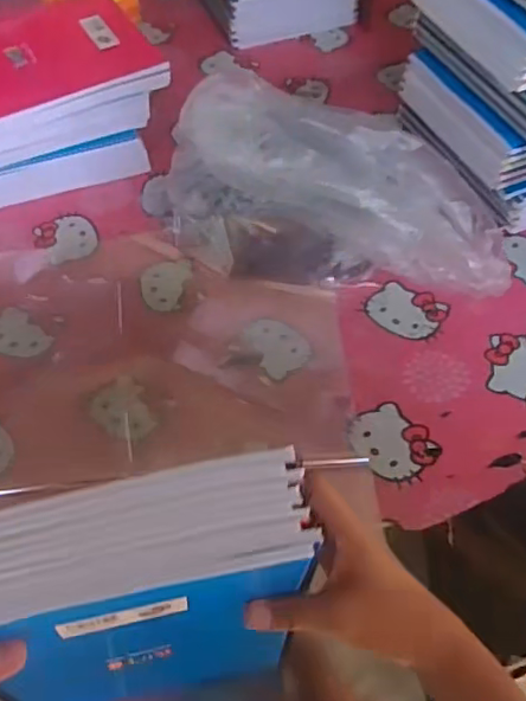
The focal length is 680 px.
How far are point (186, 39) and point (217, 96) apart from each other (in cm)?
48.5

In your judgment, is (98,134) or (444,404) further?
(98,134)

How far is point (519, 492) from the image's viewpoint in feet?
2.16

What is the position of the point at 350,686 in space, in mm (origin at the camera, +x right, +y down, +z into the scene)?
(82, 317, 644)

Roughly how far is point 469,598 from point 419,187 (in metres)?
0.41

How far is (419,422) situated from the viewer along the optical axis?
2.281ft

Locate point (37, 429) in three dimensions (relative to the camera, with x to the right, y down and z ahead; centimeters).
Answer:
(-22.8, 8.0, 67.5)

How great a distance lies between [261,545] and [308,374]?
1.215 feet

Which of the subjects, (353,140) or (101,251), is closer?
(353,140)

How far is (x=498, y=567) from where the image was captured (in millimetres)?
604

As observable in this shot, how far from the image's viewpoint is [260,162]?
0.68 metres

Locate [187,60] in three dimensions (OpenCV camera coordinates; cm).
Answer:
(-11.7, -44.4, 106.1)

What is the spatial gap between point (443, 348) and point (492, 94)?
0.29 metres

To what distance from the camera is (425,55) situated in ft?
2.83

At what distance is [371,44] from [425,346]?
1.979 feet

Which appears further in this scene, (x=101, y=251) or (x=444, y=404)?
(x=101, y=251)

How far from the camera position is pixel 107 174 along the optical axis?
87.6 cm

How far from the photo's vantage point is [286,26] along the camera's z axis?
1.10 metres

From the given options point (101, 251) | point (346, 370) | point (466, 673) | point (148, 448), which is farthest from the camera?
point (101, 251)

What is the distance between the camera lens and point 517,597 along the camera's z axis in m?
0.59

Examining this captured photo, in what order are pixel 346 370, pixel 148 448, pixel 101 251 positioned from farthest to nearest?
1. pixel 101 251
2. pixel 346 370
3. pixel 148 448

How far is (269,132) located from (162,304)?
0.22 meters

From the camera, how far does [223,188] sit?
76.2cm
